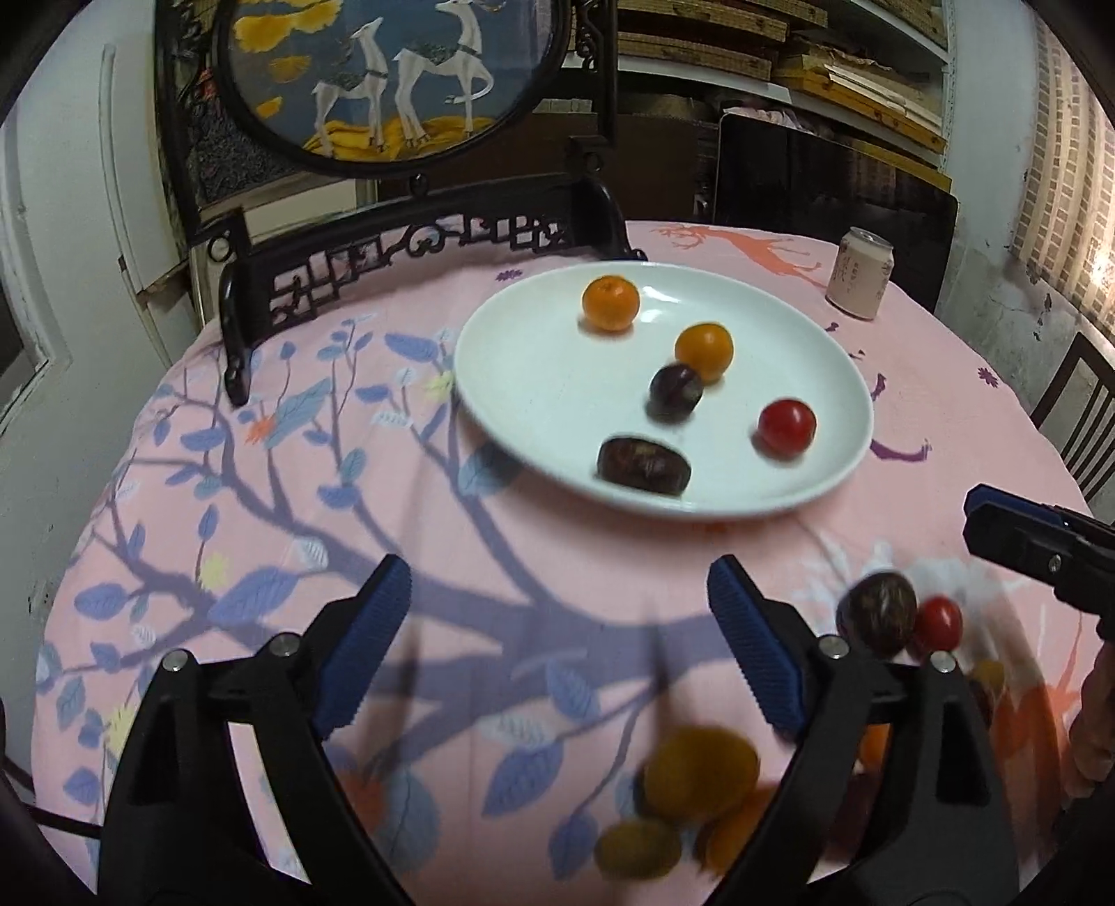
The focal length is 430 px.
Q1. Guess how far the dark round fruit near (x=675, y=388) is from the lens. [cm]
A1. Approximately 22.6 centimetres

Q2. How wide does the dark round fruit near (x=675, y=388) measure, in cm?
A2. Approximately 3.0 centimetres

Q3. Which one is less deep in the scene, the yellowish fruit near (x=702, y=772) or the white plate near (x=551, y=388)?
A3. The yellowish fruit

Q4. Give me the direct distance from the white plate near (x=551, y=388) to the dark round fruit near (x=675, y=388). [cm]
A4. Approximately 7.4 centimetres

